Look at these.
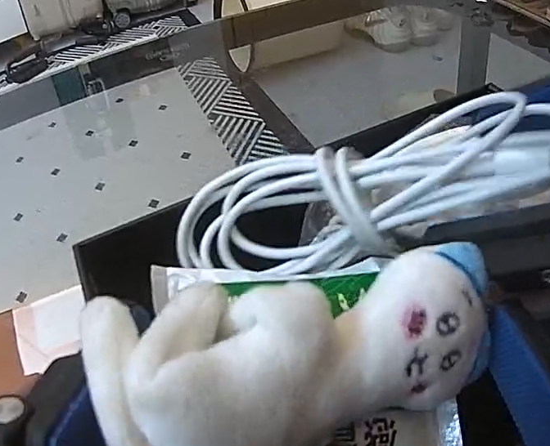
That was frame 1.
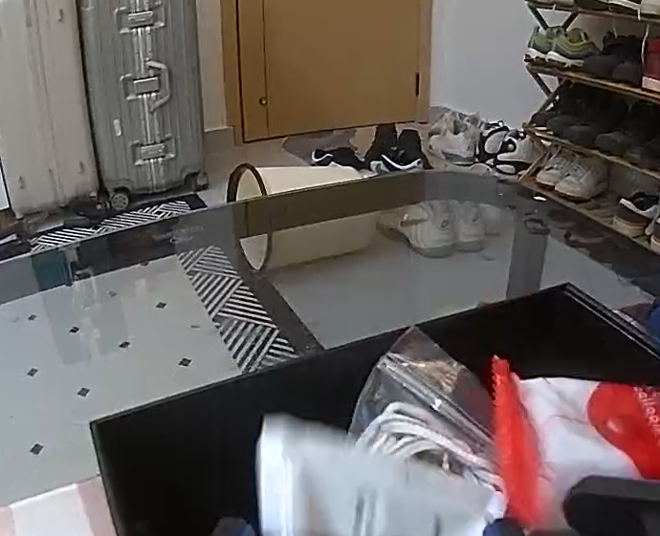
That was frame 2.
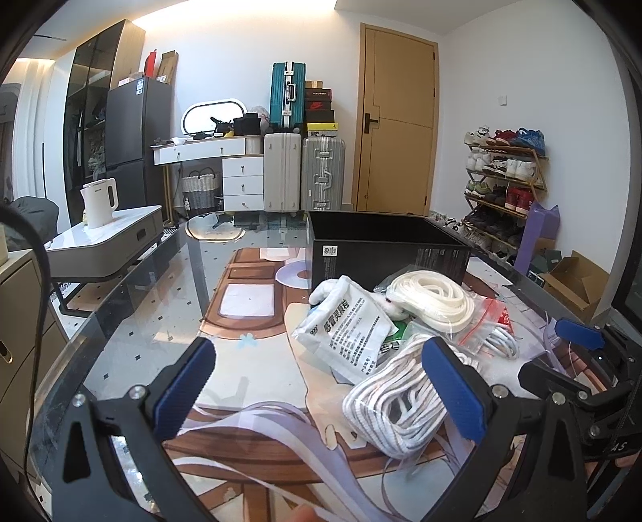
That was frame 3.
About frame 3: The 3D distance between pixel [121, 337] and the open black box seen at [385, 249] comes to 276 mm.
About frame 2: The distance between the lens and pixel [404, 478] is 128 mm.
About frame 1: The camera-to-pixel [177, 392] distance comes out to 77 mm.
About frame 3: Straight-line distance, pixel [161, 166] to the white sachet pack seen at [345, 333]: 2408 mm.
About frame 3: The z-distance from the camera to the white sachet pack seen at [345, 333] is 170 mm.
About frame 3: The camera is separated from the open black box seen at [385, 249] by 224 mm.
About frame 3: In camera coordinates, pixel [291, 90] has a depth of 1588 mm.
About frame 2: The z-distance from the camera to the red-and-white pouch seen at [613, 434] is 149 mm.
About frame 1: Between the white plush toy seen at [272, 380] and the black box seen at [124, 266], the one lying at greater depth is the black box.
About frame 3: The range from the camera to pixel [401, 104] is 2066 mm.
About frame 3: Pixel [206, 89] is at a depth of 1756 mm.
